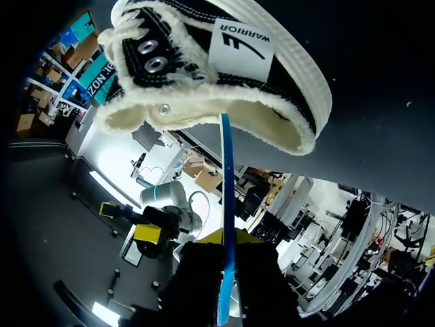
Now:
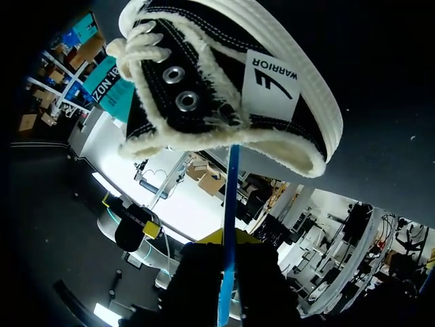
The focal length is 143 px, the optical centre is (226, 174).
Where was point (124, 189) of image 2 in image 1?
[120, 187]
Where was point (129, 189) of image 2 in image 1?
[126, 186]
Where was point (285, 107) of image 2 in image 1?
[257, 66]
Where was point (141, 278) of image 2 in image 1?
[139, 277]
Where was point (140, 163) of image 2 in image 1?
[136, 161]
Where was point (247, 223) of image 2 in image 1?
[245, 220]
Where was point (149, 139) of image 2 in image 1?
[118, 101]
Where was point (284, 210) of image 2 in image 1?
[282, 207]
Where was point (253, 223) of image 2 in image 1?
[251, 220]
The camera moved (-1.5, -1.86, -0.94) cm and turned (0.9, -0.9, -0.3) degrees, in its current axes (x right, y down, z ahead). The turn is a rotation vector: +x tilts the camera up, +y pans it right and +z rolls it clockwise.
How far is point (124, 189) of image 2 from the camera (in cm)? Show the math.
Match in image 1: (120, 187)
Lens distortion: too large to triangulate
Depth by eye: about 284.2 cm
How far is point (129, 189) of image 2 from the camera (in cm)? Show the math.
Match in image 1: (126, 186)
Lens distortion: too large to triangulate
Depth by eye: about 289.4 cm
